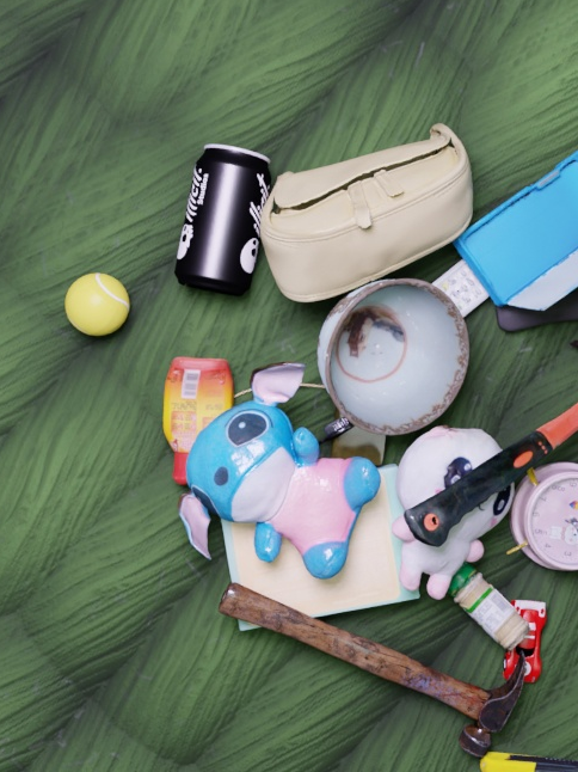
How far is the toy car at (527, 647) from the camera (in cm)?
118.2
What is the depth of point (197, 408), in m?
1.132
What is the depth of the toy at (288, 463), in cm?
109.7
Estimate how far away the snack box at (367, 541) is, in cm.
116.2
